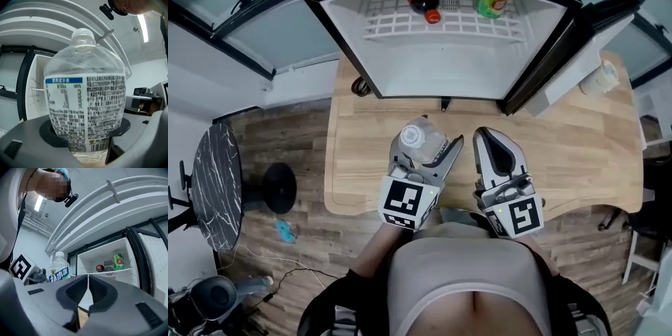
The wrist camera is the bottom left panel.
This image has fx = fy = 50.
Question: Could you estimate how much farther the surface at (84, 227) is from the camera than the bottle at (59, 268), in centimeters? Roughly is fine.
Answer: 97 cm

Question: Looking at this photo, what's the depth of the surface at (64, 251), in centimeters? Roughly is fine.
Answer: 175 cm

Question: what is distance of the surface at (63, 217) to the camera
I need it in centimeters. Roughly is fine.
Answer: 186 cm

